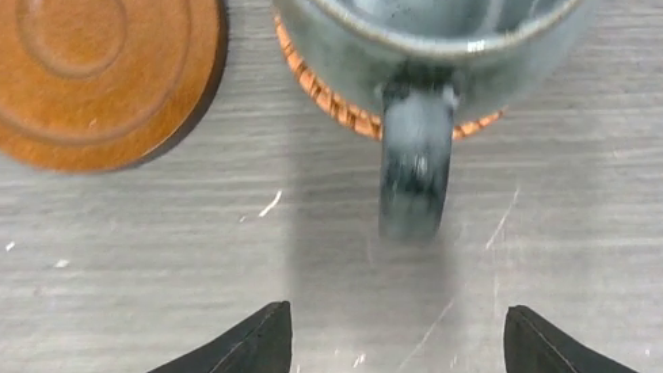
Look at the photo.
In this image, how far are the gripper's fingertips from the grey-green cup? ~11.4 centimetres.
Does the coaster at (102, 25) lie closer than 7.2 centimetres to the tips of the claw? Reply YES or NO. NO.
